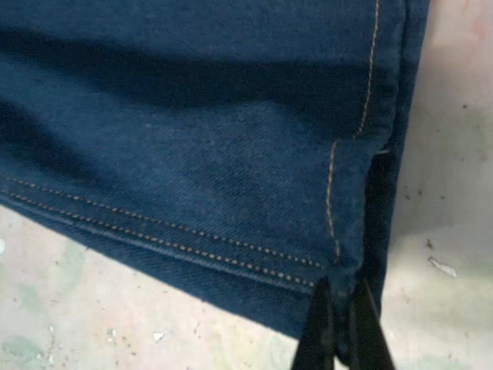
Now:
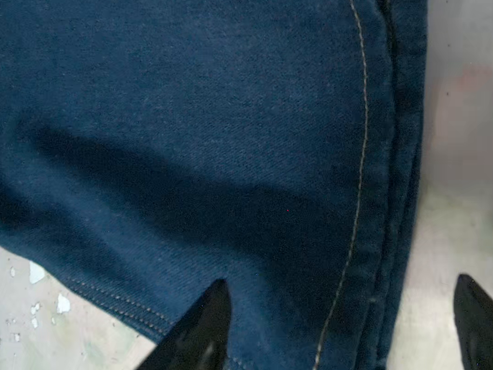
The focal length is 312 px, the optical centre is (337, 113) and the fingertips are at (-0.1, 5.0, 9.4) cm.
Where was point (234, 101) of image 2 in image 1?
[234, 5]
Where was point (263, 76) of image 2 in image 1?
out of view
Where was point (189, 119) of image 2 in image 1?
[185, 26]
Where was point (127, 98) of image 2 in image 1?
[111, 9]
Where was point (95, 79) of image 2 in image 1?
out of view
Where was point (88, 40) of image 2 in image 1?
out of view
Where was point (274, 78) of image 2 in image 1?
out of view
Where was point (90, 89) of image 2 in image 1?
[67, 1]
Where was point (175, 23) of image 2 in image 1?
out of view
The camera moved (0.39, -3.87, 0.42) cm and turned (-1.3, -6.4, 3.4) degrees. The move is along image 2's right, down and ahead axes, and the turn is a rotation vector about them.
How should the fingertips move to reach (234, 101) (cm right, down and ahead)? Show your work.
Match in image 1: (234, 5)
Lens distortion: small
With the camera's turn undone = (234, 5) rotated by (1.3, 6.4, -3.4) degrees = (265, 6)
Parallax in y = 6 − 101 = -95 px
Pixels from centre = 6 − 113 = -107 px
Depth = (focal length × move down − pixels from centre × move ahead) ÷ parallax = (312 × (-3.87) − (-107) × 0.42) ÷ (-95) = (-1207.44 − (-44.94)) ÷ (-95) = -1162.5 ÷ (-95) = 12.2 cm
Right of the camera = (x − centre x) × depth ÷ focal length = (234 − 337) × 12.2 ÷ 312 = -4.0 cm
Down from the camera = (y − centre y) × depth ÷ focal length = (101 − 113) × 12.2 ÷ 312 = -0.5 cm
From the fingertips = (right, down, depth) − fingertips = (-4.0, -0.5, 12.2) − (-0.1, 5.0, 9.4) = (-3.9, -5.5, 2.8) cm
Between the fingers? no
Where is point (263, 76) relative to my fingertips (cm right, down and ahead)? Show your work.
Match in image 1: out of view, so can't triangulate
Estimated depth ≈ 12.6 cm
Right of the camera = (x − centre x) × depth ÷ focal length = (263 − 337) × 12.6 ÷ 312 = -3.0 cm
Down from the camera = (y − centre y) × depth ÷ focal length = (76 − 113) × 12.6 ÷ 312 = -1.5 cm
From the fingertips = (right, down, depth) − fingertips = (-3.0, -1.5, 12.6) − (-0.1, 5.0, 9.4) = (-2.9, -6.5, 3.2) cm
Between the fingers? no
